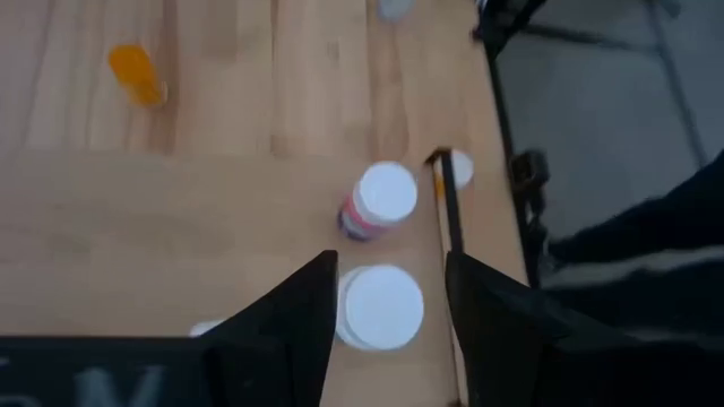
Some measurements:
greater camera distance (the spot at (37,58), the white-capped bottle at pixel (382,305)) ... the spot at (37,58)
greater camera distance (the spot at (334,258), the spot at (118,41)) ... the spot at (118,41)
greater camera distance (the spot at (344,113), the spot at (194,373)) ... the spot at (344,113)
greater camera distance (the spot at (242,209), the spot at (337,132)) ... the spot at (337,132)
the spot at (344,113) distance from the spot at (337,132) ... 3.1 centimetres
the spot at (242,209) to the white-capped bottle at pixel (382,305) straight line ... 14.4 centimetres
